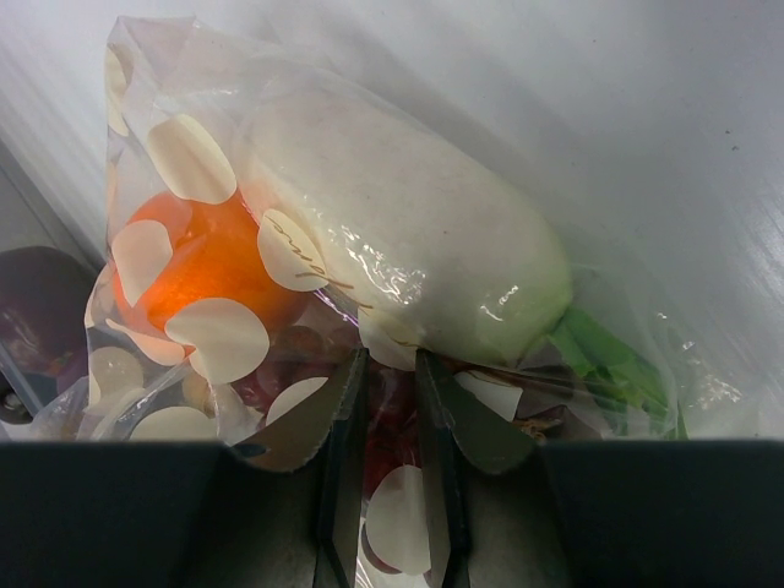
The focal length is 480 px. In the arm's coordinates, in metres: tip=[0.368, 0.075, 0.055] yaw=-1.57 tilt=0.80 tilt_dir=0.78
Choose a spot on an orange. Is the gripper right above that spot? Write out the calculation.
Orange: pixel (216, 260)
Where the gripper would land: (460, 318)
Offset right in the picture ≈ -0.045 m
Offset up in the picture ≈ 0.032 m
Picture right, in the arm's axes = (cos(yaw), sin(yaw)) = (cos(-1.57), sin(-1.57)) = (0.001, -1.000)
Picture up, in the arm's axes = (-sin(yaw), cos(yaw)) = (1.000, 0.001)
Move = offset right × picture right + offset up × picture up = -0.045 × (0.001, -1.000) + 0.032 × (1.000, 0.001) = (0.032, 0.045) m
Goal = tip + move = (0.368, 0.075) + (0.032, 0.045) = (0.400, 0.120) m
Distance to move = √(0.032² + 0.045²) = 0.055 m
Lined up (within 0.02 m)? 0.055 ≥ 0.02, so no
